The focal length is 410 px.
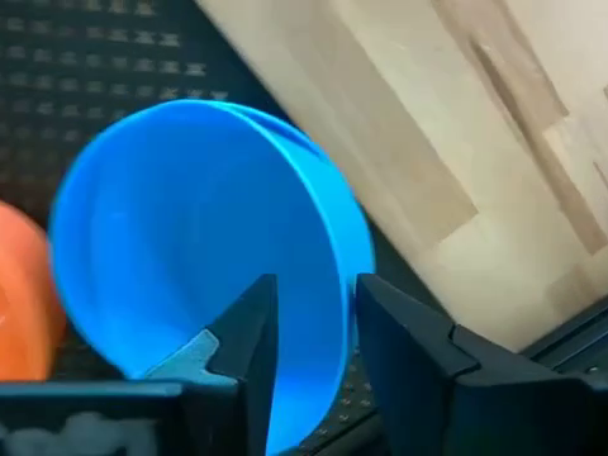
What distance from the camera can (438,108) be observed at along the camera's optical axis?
19.2 centimetres

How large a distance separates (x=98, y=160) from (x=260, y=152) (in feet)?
0.175

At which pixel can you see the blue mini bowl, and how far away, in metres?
[188,228], 0.149 metres

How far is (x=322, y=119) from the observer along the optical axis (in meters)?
0.191

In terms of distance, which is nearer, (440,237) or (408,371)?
(408,371)

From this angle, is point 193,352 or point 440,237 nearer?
point 193,352

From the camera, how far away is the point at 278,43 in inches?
7.12

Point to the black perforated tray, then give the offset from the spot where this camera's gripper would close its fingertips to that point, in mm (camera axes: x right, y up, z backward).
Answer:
(37,63), offset (-125, 91, -68)

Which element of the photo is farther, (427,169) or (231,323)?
(427,169)

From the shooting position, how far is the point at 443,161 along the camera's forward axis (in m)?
0.200

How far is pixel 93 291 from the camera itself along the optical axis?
146 mm

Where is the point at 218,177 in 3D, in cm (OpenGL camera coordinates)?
(-2.9, 1.7, -14.0)

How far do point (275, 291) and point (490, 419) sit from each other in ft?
0.173

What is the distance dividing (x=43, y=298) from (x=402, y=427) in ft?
0.528

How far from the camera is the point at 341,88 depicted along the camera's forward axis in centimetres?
18.8

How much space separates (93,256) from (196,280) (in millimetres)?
38

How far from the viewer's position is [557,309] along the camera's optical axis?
0.743ft

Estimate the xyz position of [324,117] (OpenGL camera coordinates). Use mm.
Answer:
(9, 51, -191)

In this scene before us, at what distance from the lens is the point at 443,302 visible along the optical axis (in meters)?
0.222
